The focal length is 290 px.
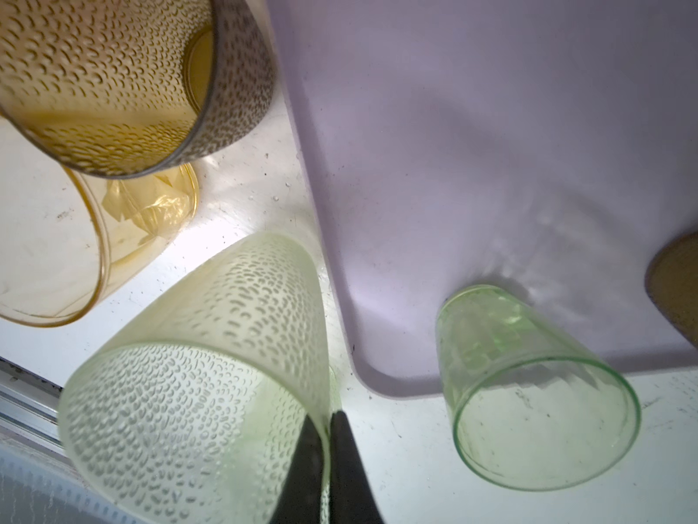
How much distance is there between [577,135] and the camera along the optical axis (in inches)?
6.36

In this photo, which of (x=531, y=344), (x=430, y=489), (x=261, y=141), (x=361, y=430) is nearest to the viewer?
(x=531, y=344)

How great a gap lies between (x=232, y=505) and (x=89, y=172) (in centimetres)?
11.6

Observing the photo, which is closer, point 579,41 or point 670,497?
point 579,41

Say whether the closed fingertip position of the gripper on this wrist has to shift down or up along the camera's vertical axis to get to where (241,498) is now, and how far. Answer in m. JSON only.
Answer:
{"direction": "down", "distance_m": 0.031}

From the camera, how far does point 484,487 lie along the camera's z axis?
26.9cm

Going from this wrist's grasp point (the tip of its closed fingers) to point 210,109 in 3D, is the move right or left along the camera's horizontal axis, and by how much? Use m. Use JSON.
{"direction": "left", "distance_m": 0.031}

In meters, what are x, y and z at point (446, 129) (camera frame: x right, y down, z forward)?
(0.051, -0.067, 0.162)

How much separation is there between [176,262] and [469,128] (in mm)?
203

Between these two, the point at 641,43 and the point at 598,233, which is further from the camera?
the point at 598,233

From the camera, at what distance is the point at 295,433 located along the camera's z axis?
113 mm

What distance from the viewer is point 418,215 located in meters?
0.18

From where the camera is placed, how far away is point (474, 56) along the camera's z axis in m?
0.15

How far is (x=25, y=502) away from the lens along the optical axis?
31.1 centimetres

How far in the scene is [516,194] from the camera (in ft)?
0.57

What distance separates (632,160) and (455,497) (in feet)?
0.91

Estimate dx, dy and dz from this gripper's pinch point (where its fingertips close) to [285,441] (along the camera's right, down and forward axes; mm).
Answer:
(-16, 16, 19)

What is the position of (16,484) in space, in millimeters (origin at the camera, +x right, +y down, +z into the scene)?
(-372, 233, 303)

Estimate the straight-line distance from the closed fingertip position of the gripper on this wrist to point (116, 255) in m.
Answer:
0.10

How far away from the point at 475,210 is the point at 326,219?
8.8cm

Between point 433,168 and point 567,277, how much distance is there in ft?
0.35

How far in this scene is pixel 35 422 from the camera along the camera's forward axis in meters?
0.27

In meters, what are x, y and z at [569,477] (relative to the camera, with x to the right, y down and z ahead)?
(0.102, 0.094, 0.148)

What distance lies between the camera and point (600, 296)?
195 millimetres

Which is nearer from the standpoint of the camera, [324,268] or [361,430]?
[324,268]

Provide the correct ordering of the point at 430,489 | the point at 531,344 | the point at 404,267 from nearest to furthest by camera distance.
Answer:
1. the point at 531,344
2. the point at 404,267
3. the point at 430,489

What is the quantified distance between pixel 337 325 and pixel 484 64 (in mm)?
167
